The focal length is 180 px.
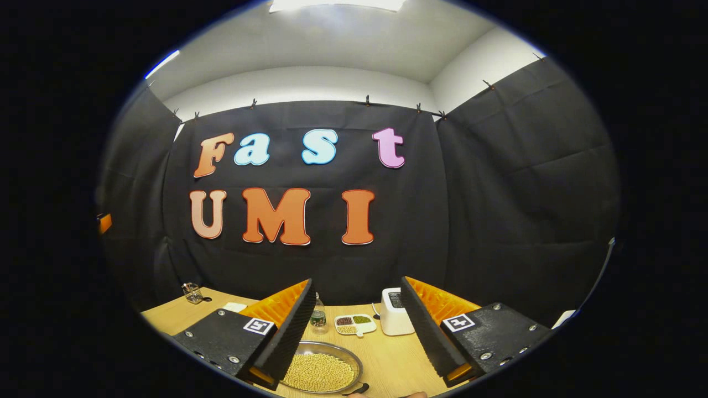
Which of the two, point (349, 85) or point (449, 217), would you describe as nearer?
point (449, 217)

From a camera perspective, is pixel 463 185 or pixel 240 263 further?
pixel 463 185

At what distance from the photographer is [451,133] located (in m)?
1.02

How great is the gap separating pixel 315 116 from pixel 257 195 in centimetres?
63.0

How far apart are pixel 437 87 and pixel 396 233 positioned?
8.337 ft

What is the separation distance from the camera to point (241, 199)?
0.80 m

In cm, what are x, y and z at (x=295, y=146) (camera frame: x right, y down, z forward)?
(-32.4, -35.5, 88.6)

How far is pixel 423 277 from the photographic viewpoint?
33.18 inches

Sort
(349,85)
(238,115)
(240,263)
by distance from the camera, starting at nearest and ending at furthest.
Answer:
(240,263) → (238,115) → (349,85)

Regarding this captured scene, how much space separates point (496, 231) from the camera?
0.62 metres

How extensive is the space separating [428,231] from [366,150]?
0.60m

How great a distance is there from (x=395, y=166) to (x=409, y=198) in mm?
215

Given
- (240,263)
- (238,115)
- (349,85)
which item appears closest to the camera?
(240,263)

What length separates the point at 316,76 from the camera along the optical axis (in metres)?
1.68

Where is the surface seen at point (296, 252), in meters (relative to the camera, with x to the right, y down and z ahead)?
(-0.289, 0.274, 0.809)

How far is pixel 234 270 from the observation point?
0.74 metres

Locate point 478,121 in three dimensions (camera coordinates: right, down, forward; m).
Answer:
(0.760, -0.572, 0.773)

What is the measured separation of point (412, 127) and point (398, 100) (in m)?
1.29

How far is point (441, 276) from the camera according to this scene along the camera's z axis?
840 millimetres

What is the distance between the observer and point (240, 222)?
78.0cm

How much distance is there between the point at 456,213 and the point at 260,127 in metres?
1.31

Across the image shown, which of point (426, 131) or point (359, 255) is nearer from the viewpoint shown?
point (359, 255)

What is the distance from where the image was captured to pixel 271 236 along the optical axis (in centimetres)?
79.3
